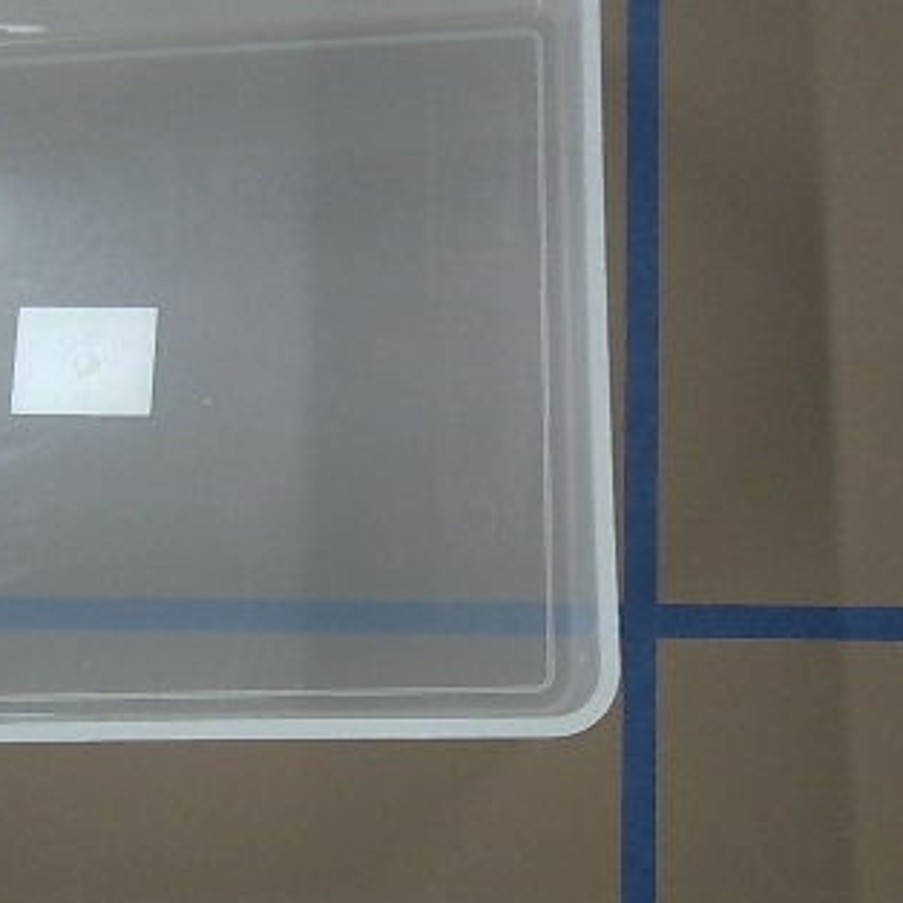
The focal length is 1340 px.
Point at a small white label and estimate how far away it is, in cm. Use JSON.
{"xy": [81, 360], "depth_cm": 41.8}
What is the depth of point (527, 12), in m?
0.42
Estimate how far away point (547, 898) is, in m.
0.39
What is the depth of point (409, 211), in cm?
41.6
